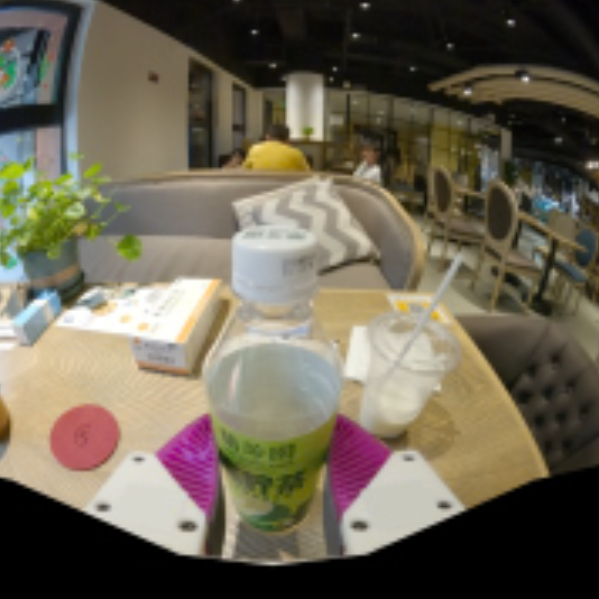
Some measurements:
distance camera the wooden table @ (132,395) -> 28.4 cm
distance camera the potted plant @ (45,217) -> 34.4 cm
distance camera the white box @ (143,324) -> 31.6 cm
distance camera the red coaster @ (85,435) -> 21.9 cm
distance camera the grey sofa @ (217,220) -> 136.6 cm
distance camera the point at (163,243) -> 129.9 cm
